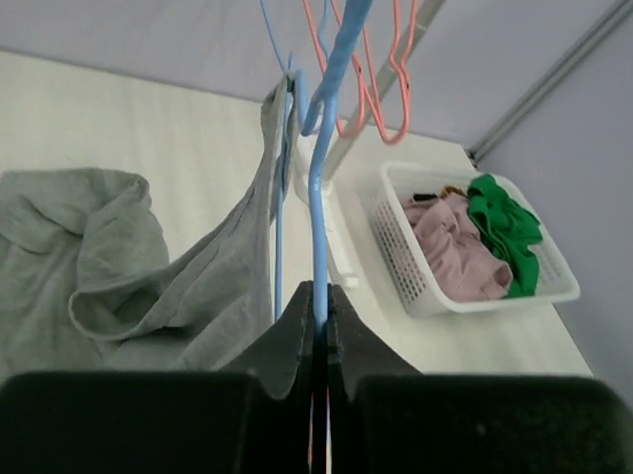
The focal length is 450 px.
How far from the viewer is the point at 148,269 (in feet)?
1.631

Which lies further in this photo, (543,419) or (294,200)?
(294,200)

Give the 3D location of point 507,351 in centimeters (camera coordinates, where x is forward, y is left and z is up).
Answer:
(72.7, -31.4, -18.9)

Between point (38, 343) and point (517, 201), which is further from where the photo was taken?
point (517, 201)

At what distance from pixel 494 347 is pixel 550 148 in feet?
1.621

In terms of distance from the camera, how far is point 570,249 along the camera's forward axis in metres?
0.914

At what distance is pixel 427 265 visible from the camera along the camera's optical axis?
0.590 metres

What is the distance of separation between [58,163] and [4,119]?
8.3 cm

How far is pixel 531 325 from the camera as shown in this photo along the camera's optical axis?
31.33 inches

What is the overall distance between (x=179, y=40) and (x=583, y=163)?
802mm

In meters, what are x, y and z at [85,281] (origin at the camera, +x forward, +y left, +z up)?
(0.454, 0.231, -0.045)

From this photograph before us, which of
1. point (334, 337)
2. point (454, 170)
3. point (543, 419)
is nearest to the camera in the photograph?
point (543, 419)

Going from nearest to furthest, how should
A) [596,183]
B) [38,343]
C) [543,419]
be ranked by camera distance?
1. [543,419]
2. [38,343]
3. [596,183]

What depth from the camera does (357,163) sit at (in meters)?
0.818

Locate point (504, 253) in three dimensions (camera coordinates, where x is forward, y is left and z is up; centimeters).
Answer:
(69.0, -29.5, -2.5)

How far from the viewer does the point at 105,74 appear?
0.651 m

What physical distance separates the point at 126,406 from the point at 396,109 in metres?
0.985

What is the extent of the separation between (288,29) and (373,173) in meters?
0.288

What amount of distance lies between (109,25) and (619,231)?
37.29 inches

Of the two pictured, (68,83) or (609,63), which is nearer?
(68,83)

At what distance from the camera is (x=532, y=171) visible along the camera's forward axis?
3.250 ft

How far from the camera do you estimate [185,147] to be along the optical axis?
0.646 m

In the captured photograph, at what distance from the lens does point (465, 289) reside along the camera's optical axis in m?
0.627
